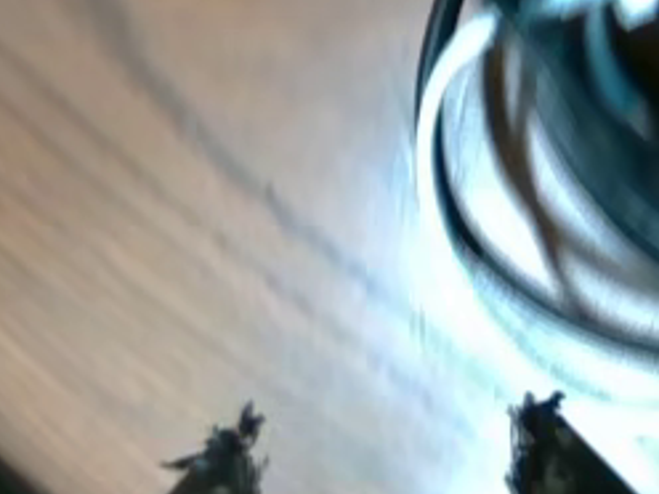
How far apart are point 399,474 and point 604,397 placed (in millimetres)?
52

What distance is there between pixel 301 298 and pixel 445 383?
0.119 ft

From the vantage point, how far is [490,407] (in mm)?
172

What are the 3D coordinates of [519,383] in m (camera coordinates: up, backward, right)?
(-0.026, -0.167, 0.037)

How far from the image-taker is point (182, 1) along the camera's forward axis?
0.598ft

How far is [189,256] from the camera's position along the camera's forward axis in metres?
0.203

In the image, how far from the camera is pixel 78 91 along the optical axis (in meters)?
0.207

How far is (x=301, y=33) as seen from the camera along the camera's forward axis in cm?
16.9

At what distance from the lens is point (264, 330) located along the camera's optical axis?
19.8 cm

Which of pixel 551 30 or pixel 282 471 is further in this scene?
pixel 282 471

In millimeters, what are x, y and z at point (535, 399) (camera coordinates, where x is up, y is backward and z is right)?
(-29, -166, 40)

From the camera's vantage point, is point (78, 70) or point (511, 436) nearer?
point (511, 436)

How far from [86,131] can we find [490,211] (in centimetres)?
10.4

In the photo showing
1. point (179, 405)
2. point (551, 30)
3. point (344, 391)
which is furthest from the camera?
point (179, 405)

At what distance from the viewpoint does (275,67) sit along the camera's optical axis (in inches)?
6.89

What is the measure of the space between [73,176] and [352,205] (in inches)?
3.17

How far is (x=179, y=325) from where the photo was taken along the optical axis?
212 millimetres

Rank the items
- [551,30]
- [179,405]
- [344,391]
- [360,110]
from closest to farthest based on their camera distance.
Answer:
[551,30]
[360,110]
[344,391]
[179,405]

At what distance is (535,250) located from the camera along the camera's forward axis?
6.16 inches

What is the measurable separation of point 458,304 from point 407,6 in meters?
0.058

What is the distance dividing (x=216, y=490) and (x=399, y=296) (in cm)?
9.3

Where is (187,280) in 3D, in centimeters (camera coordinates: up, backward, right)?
(-0.8, -20.6, -3.3)

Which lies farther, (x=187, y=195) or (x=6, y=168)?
(x=6, y=168)
